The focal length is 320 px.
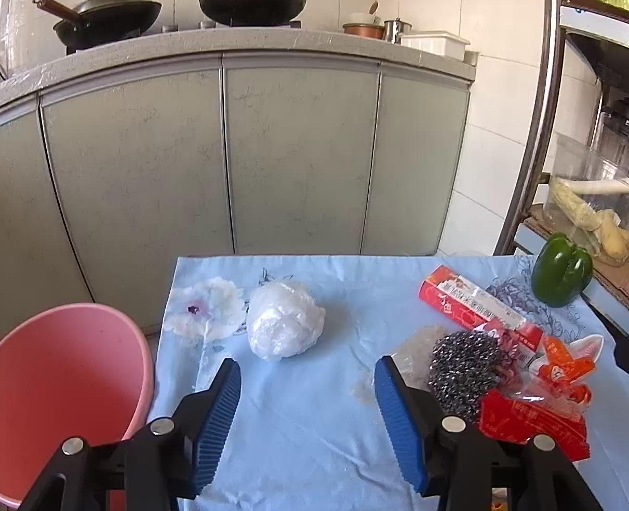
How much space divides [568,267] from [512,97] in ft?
2.428

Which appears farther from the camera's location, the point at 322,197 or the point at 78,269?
the point at 322,197

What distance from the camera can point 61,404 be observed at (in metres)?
0.274

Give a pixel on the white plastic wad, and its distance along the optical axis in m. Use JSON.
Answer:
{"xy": [284, 319], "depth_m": 0.229}

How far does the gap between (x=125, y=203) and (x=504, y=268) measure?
721 millimetres

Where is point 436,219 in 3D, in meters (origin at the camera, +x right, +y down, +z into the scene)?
(0.449, -0.137, 1.123)

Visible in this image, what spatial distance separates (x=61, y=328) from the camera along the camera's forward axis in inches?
10.51

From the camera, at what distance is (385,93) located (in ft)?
2.508

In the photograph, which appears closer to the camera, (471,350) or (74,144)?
(471,350)

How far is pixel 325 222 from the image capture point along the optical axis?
90.0 centimetres

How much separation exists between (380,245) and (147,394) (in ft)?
3.056

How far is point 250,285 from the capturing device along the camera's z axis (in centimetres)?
32.3

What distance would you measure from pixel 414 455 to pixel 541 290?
14.21 inches

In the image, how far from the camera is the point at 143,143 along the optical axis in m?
0.574

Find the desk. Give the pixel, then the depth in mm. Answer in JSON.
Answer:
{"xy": [312, 452], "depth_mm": 186}

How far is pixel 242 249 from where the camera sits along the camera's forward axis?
0.822 m

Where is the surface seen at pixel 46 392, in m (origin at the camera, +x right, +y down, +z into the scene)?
(-0.321, 0.154, 0.255)

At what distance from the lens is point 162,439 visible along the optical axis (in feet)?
0.211

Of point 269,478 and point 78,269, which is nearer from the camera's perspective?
point 269,478
